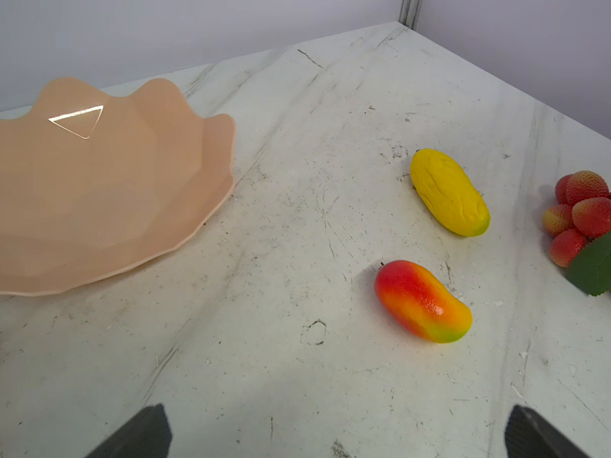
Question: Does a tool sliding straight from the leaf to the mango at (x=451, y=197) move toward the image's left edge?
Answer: yes

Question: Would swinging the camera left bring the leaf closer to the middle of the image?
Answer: no

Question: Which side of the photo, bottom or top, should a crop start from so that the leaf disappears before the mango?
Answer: bottom

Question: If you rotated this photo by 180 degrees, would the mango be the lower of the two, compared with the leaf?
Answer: yes

